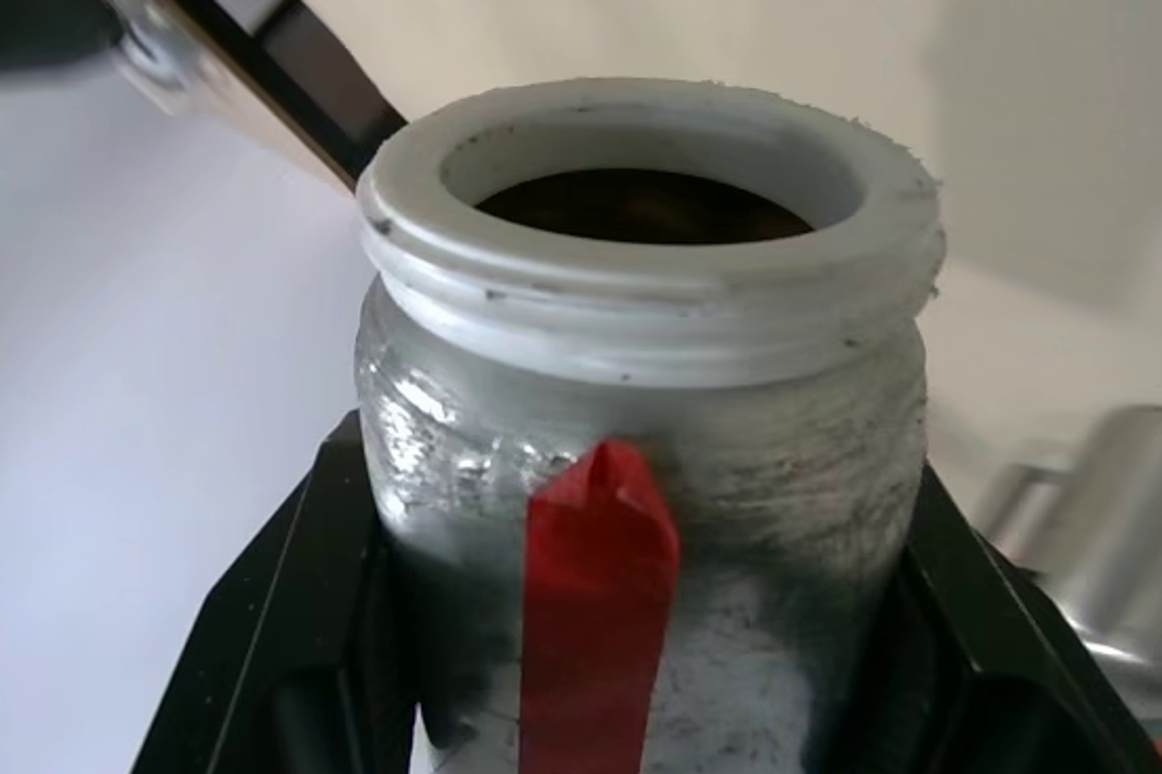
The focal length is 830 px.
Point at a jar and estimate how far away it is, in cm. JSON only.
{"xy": [760, 367], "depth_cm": 5.4}
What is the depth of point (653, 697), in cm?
6.2
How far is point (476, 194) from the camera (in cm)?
6.8
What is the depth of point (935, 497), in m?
0.073
